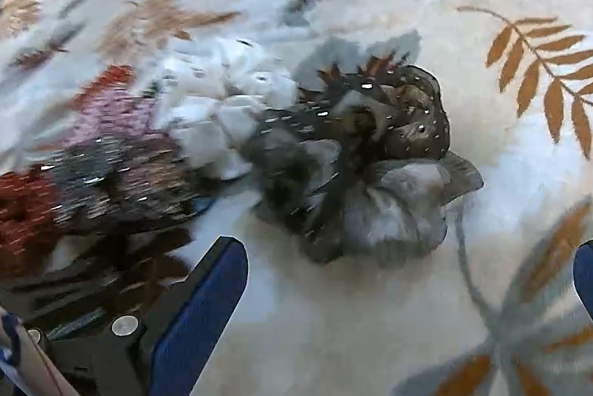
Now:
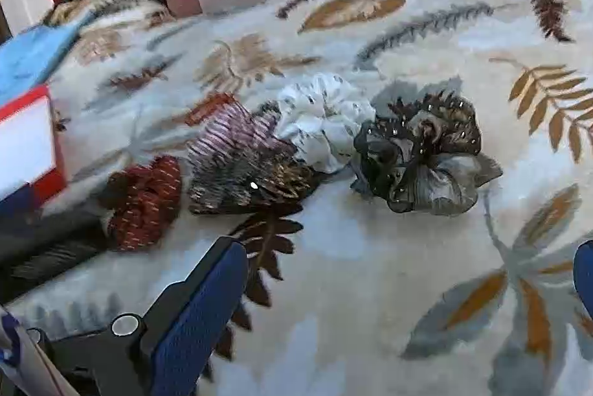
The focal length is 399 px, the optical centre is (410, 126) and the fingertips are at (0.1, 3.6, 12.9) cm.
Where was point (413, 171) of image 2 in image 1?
[338, 197]
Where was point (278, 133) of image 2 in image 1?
[157, 122]
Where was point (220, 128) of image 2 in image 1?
[90, 118]
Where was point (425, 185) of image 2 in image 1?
[359, 216]
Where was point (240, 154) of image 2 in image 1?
[100, 152]
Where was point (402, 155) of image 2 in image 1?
[321, 171]
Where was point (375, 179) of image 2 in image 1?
[282, 206]
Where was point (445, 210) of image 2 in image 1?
[394, 259]
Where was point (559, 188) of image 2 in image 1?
[567, 203]
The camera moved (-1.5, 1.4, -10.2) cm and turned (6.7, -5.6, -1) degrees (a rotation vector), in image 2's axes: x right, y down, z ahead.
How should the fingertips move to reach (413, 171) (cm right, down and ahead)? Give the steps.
Match in image 1: (338, 197)
Lens distortion: small
With the camera's turn undone = (338, 197) rotated by (-6.7, 5.6, 1) degrees = (375, 244)
Parallax in y = 244 - 171 = 73 px
Pixels from centre = 244 - 126 = 118 px
Depth = (focal length * move down - pixels from centre * move ahead) / parallax = (399 * 1.4 - 118 * (-10.2)) / 73 = (558.6 - (-1203.6)) / 73 = 1762.2 / 73 = 24.1 cm
Right of the camera = (x - centre x) * depth / focal length = (413 - 410) * 24.1 / 399 = 0.2 cm
Down from the camera = (y - centre y) * depth / focal length = (171 - 126) * 24.1 / 399 = 2.7 cm
From the fingertips = (right, down, depth) - fingertips = (0.2, 2.7, 24.1) - (0.1, 3.6, 12.9) = (0.1, -0.9, 11.2) cm
Between the fingers? no
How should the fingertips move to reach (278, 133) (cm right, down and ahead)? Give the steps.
Match in image 1: (157, 122)
Lens distortion: too large to triangulate
Depth ~ 28.4 cm
Right of the camera ~ -9.8 cm
Down from the camera ~ 0.5 cm
From the fingertips = (right, down, depth) - fingertips = (-9.8, 0.5, 28.4) - (0.1, 3.6, 12.9) = (-9.9, -3.1, 15.5) cm
Between the fingers? no
